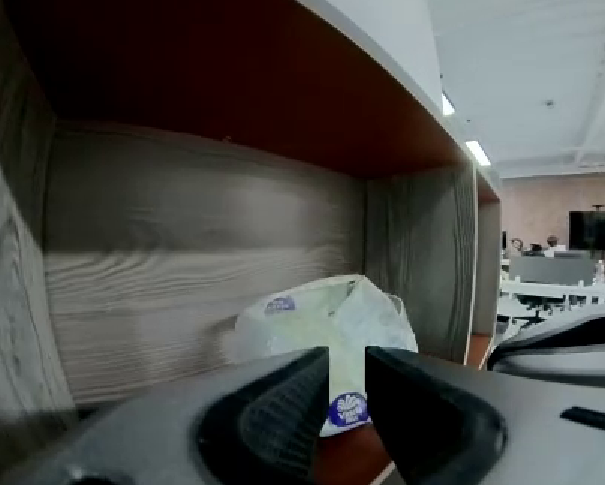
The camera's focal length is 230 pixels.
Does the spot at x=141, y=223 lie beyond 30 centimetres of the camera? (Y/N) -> N.
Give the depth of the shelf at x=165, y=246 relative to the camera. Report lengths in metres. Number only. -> 0.151
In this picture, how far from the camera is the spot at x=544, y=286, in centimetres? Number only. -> 128.3
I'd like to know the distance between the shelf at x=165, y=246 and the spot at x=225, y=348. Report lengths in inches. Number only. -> 3.6
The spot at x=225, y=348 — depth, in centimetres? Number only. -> 17.6
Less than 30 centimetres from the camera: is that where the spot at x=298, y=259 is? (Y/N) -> Y.
